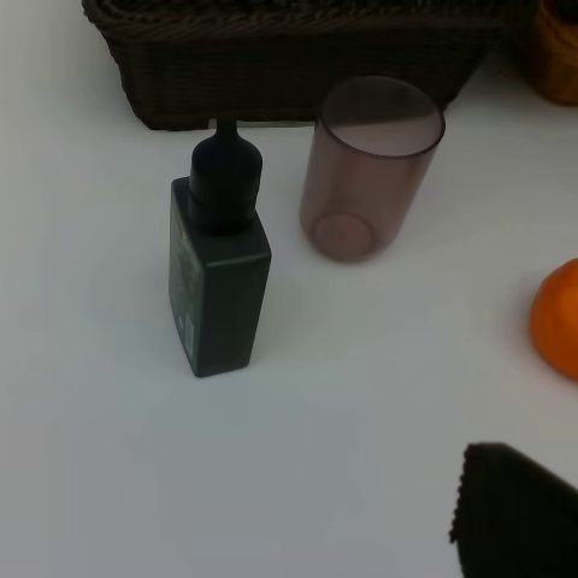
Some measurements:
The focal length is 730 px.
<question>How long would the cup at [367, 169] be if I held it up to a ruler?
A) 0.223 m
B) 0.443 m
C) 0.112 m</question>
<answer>C</answer>
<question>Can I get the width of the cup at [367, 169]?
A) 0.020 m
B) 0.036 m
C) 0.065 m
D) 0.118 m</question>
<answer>C</answer>
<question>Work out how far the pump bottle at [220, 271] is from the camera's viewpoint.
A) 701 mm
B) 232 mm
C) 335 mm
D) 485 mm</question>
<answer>C</answer>
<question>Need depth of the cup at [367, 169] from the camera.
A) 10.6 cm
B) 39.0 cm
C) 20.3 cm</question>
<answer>B</answer>
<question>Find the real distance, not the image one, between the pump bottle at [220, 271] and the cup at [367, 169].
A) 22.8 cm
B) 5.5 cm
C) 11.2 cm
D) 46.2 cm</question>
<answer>C</answer>
